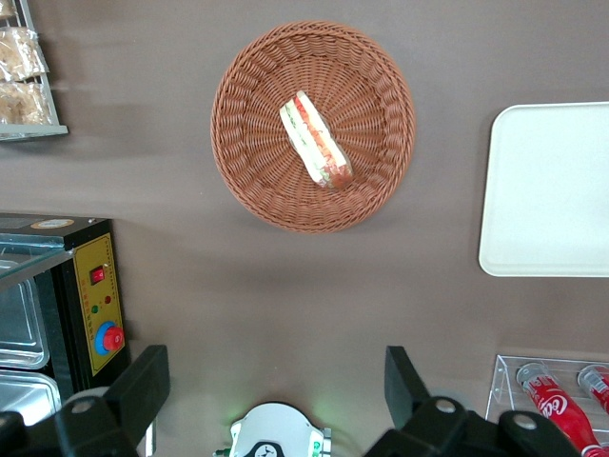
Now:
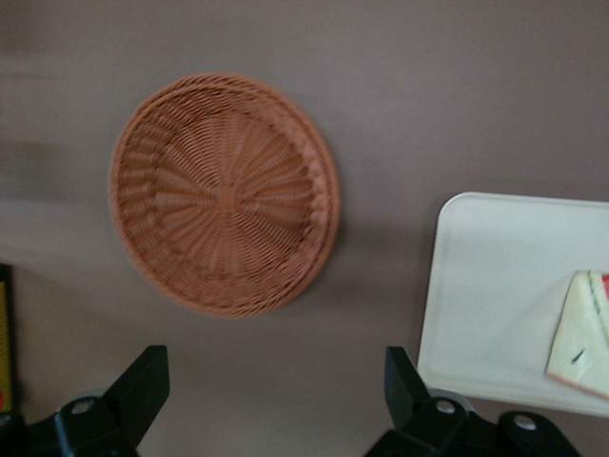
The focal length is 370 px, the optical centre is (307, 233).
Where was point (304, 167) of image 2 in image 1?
[378, 97]
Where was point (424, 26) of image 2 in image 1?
out of view
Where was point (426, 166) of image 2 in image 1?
[479, 86]
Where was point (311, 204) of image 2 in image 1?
[385, 129]
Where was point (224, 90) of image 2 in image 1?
[310, 36]
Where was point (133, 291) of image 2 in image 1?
[227, 228]
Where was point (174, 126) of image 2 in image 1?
[260, 73]
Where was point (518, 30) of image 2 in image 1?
out of view
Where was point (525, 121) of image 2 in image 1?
[562, 38]
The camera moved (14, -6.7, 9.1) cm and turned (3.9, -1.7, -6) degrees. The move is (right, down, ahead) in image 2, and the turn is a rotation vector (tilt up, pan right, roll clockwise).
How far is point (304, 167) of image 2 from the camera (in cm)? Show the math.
Match in image 1: (378, 97)
Lens distortion: small
Without the rotation = (378, 97) rotated by (-3.9, 1.7, 6) degrees = (400, 133)
Parallax in x = 400 − 304 = 96 px
Pixels from centre = 400 − 307 = 93 px
Depth = (focal length × move right − pixels from centre × move ahead) / parallax = (370 × 14 − 93 × 9.1) / 96 = (5180 − 846.3) / 96 = 4333.7 / 96 = 45.1 cm
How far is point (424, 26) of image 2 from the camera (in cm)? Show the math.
Match in image 1: out of view, so can't triangulate
Depth by eye ≈ 41.6 cm
